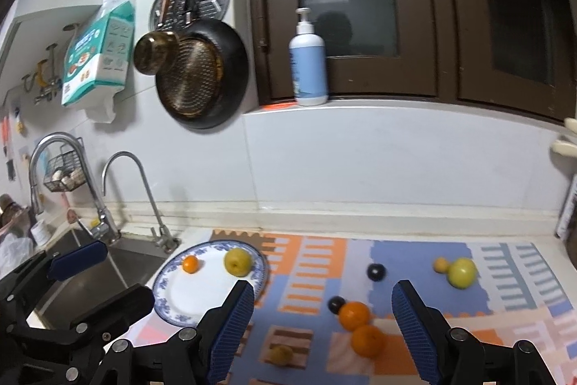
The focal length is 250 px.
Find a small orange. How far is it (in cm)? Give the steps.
Location: (354, 315)
Endpoints: (339, 322), (368, 307)
Apparent span = √((368 - 339)² + (322 - 307)²) = 33 px
True span ≈ 4.1 cm
Distance = focal length × true span / apparent span = 250 × 4.1 / 33 = 31.1 cm
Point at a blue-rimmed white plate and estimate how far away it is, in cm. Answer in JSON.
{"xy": [184, 296], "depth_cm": 36.9}
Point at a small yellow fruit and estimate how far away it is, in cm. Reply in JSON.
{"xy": [440, 265], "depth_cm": 37.9}
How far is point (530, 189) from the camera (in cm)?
40.4
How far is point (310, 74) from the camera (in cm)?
38.8
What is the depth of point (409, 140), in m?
0.41
